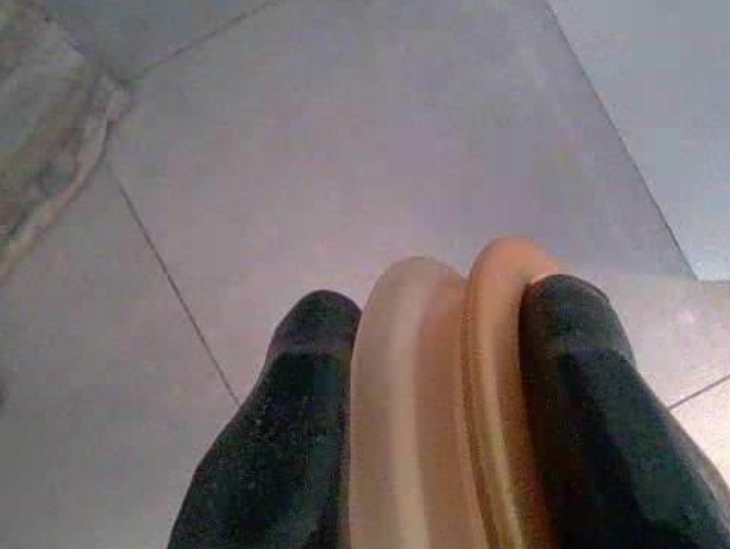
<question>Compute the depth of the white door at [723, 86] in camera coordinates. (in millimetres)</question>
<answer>approx. 470 mm</answer>
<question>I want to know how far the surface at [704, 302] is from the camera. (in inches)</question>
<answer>approx. 24.9 in</answer>
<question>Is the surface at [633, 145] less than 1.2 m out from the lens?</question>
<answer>yes</answer>
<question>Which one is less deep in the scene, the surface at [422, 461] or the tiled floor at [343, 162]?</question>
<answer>the surface at [422, 461]</answer>
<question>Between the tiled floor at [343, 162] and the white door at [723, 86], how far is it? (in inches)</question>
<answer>approx. 14.5 in</answer>
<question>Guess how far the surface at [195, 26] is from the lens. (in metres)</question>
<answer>approx. 0.704 m</answer>
